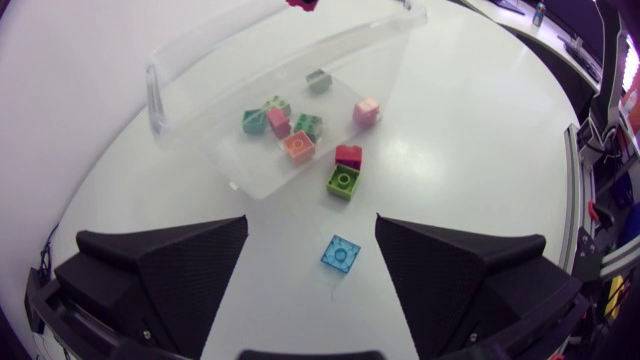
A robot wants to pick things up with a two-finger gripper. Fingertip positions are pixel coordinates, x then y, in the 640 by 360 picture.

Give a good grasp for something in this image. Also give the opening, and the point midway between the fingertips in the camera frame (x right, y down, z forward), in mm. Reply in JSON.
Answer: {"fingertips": [[319, 245], [362, 266]], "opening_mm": 54, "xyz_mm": [33, 102, 232]}

